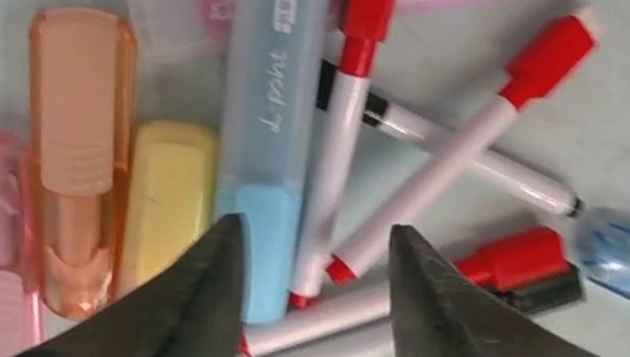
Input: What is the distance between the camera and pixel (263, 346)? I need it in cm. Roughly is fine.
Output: That's 21 centimetres.
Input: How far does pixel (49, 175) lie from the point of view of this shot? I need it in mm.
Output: Estimated at 182 millimetres.
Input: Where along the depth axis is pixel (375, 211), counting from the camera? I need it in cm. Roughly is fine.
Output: 20 centimetres or so.
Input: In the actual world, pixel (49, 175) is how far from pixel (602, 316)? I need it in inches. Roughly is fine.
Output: roughly 7 inches
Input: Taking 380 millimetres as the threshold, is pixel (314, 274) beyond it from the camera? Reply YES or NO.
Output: NO
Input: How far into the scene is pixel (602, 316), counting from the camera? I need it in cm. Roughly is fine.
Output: I'd estimate 23 centimetres.
